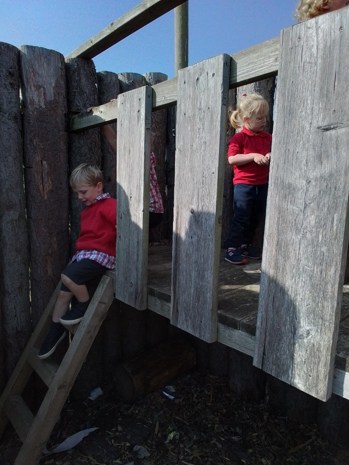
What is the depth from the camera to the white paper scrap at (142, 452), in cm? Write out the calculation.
Edge pixels: (137, 445), (145, 457)
True size parallel to the image plane ≈ 12.0 cm
Apparent size = sqrt((145 - 137)^2 + (457 - 445)^2) = 14 px
Focal length ≈ 340 px
Distance from the camera = focal length * true size / apparent size = 340 * 12.0 / 14 = 291.4 cm
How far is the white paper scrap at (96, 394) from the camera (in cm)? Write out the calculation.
Edge pixels: (87, 398), (101, 389)
True size parallel to the image plane ≈ 15.7 cm
Apparent size = sqrt((101 - 87)^2 + (398 - 389)^2) = 17 px
Distance from the camera = focal length * true size / apparent size = 340 * 15.7 / 17 = 314.0 cm
